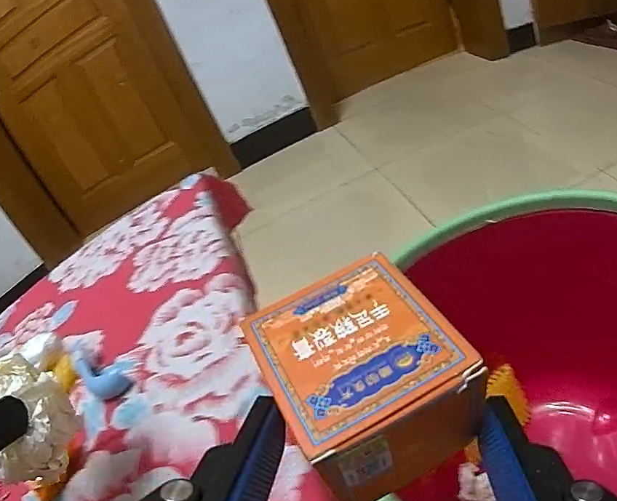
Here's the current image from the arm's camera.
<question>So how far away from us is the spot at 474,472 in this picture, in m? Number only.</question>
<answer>0.36</answer>
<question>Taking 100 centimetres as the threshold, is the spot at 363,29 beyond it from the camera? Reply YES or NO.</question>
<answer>YES.</answer>
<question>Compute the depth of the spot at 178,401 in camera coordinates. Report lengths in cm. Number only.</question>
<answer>24</answer>
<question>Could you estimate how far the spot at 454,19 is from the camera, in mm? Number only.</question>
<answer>1950</answer>
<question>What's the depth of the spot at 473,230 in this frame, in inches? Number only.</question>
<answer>12</answer>
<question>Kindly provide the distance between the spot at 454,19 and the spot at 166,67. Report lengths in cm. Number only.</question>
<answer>139</answer>
